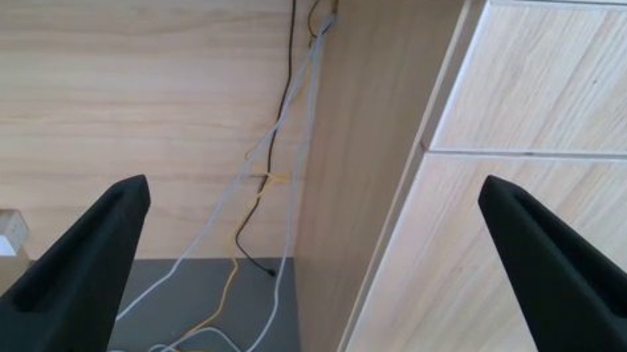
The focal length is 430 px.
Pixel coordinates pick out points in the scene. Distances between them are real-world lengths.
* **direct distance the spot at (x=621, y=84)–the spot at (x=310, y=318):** 73.2 centimeters.
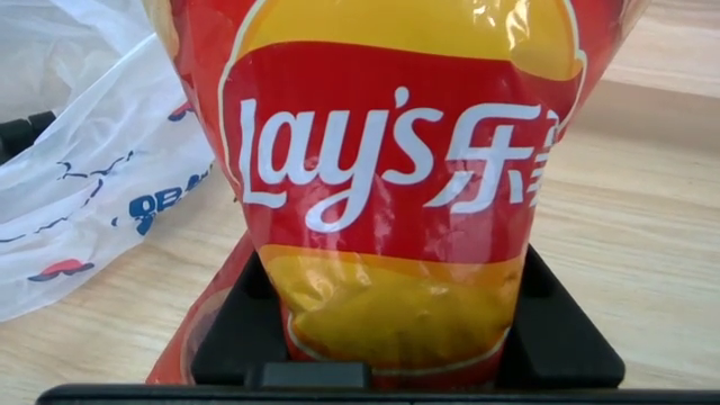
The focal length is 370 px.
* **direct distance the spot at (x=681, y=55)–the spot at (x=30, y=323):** 64.0 centimeters.
